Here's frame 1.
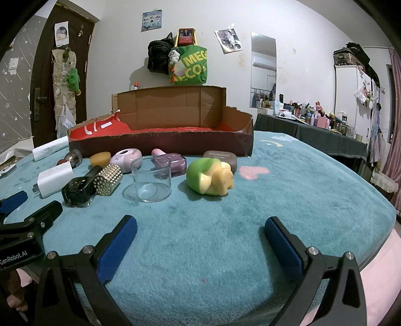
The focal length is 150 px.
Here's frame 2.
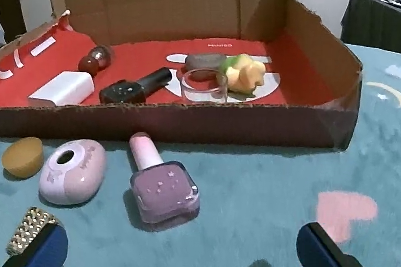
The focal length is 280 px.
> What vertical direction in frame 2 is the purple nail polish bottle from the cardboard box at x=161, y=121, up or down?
down
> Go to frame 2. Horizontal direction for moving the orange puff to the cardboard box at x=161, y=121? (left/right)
right
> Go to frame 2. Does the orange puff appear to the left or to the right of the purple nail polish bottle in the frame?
left
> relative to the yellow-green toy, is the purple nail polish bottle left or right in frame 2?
left
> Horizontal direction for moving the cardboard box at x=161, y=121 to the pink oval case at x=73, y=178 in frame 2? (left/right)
left
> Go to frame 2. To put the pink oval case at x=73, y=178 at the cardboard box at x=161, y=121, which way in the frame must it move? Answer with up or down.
up
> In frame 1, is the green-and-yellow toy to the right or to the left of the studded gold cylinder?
right
